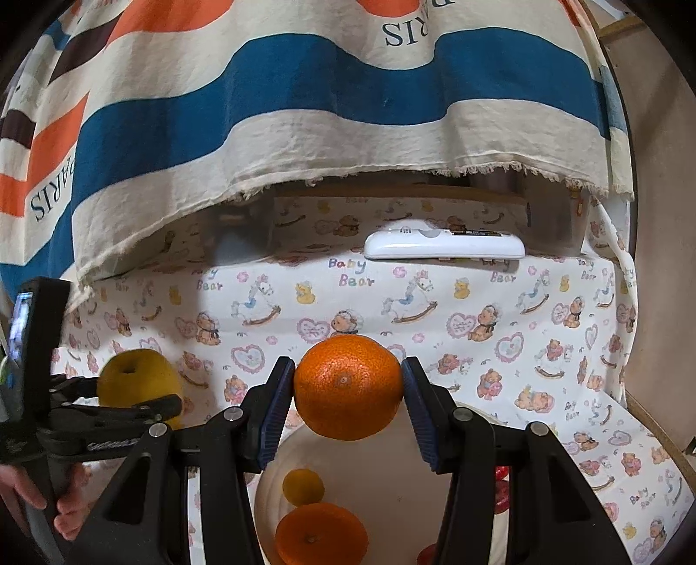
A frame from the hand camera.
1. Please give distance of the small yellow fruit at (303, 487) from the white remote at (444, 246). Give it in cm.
approximately 20.2cm
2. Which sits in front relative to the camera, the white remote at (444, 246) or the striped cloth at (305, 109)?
the striped cloth
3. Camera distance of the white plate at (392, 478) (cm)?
approximately 16.0cm
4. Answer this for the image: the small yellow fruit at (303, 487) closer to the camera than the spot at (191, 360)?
yep
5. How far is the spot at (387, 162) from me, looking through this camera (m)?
approximately 0.227m
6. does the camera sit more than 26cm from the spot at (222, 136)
nope
